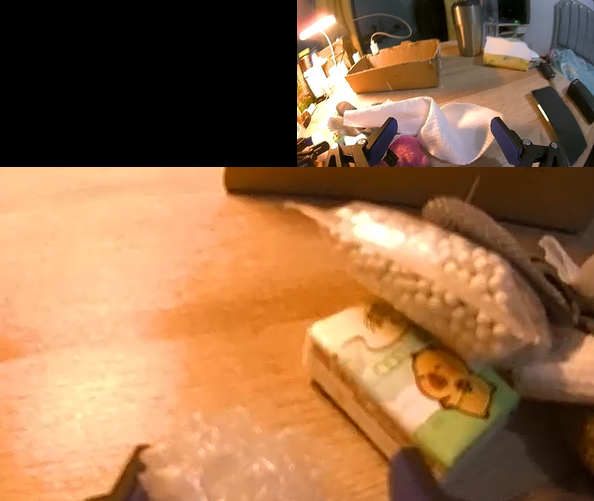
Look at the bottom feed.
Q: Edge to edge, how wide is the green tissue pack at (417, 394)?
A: Roughly 37 millimeters.
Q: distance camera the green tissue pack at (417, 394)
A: Roughly 132 millimeters.
